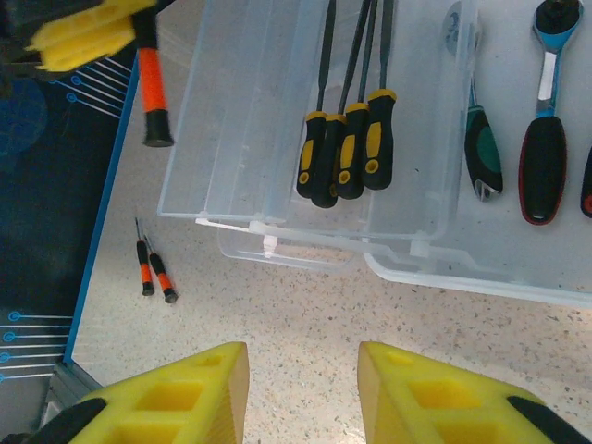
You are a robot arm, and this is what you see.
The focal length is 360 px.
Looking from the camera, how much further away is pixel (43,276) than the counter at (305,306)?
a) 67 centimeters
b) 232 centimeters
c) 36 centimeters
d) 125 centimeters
c
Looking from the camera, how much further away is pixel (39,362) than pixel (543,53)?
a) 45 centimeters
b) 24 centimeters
a
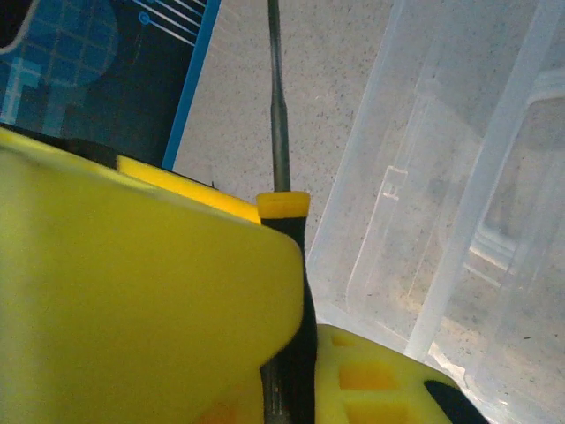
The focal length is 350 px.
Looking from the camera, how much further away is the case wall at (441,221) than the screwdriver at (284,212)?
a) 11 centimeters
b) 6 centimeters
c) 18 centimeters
c
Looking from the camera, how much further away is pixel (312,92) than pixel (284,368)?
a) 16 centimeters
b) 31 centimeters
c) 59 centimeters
b
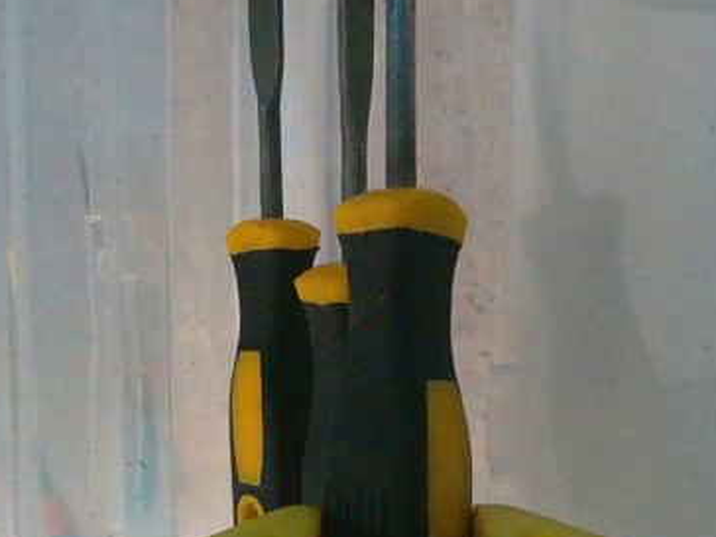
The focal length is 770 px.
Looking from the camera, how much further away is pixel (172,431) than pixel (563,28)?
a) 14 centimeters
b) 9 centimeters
a
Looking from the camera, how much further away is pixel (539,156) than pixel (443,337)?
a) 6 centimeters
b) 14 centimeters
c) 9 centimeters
c
